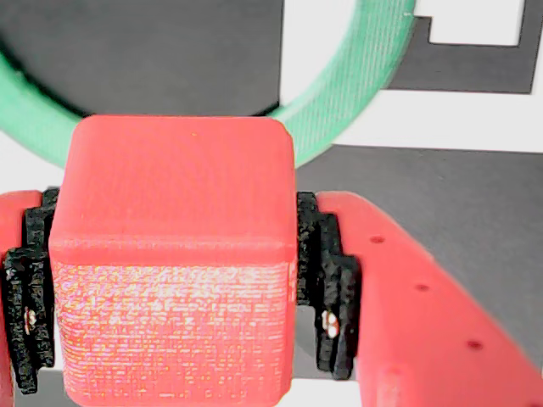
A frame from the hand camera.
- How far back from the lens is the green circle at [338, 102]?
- Seen from the camera, the green circle at [338, 102] lies at a depth of 11.5 cm.
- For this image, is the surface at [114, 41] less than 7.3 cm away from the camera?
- No
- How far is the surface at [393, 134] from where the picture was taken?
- The surface at [393, 134] is at a depth of 11.8 cm.
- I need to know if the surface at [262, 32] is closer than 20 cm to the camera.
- Yes
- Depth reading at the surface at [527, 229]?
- Looking through the camera, the surface at [527, 229] is about 12.6 cm away.
